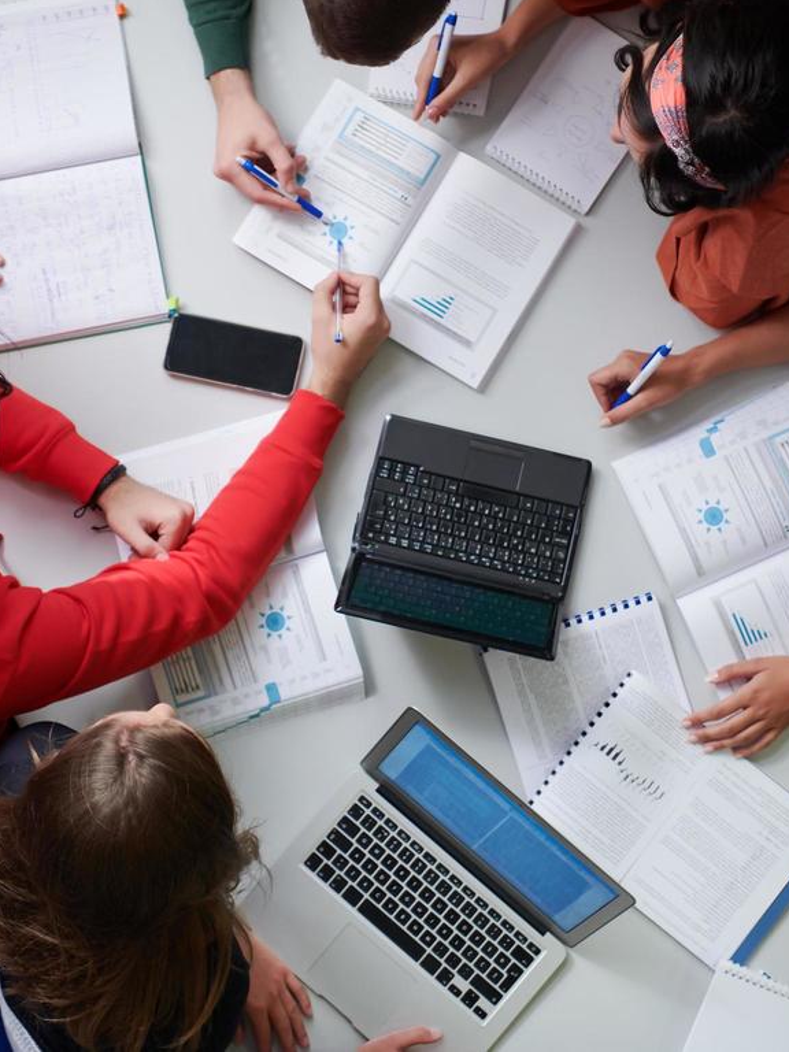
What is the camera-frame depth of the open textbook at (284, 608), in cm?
155.2
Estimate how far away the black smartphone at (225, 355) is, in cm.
162.7
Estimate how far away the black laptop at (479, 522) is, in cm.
155.3
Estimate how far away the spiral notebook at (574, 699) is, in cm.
155.7
